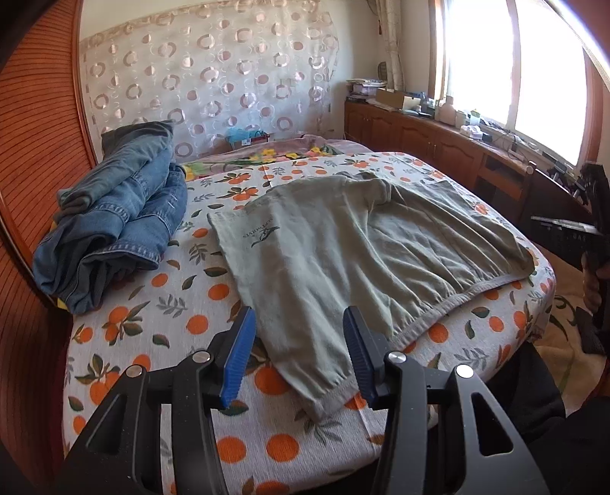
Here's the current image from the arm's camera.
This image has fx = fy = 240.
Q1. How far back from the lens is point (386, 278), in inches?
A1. 8.0 inches.

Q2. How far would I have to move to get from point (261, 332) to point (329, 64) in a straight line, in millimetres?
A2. 2205 millimetres.

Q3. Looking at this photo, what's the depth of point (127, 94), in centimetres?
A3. 108.6 centimetres.

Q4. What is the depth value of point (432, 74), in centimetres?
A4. 121.1 centimetres.

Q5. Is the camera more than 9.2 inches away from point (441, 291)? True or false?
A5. False.

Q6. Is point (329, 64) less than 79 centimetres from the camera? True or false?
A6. False.

